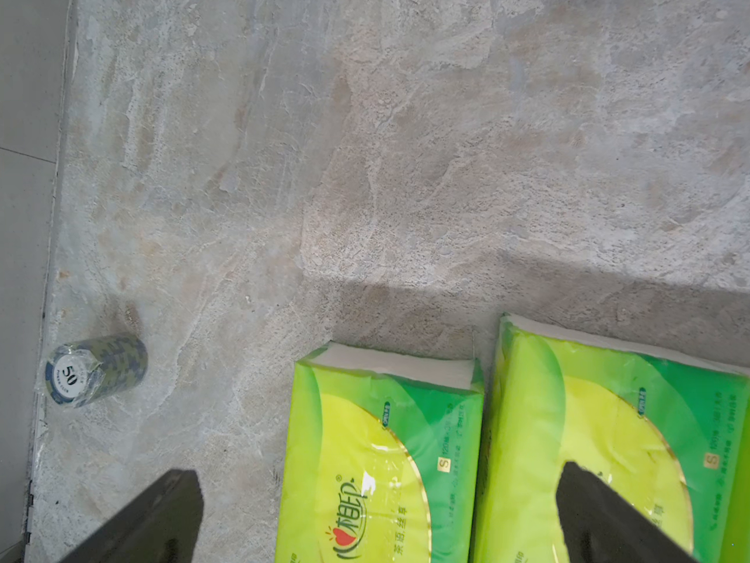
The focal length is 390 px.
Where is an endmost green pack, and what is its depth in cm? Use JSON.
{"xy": [386, 413], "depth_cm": 18.3}
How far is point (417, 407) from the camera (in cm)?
18.0
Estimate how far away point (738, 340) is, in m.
0.21
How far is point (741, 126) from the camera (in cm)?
21.5
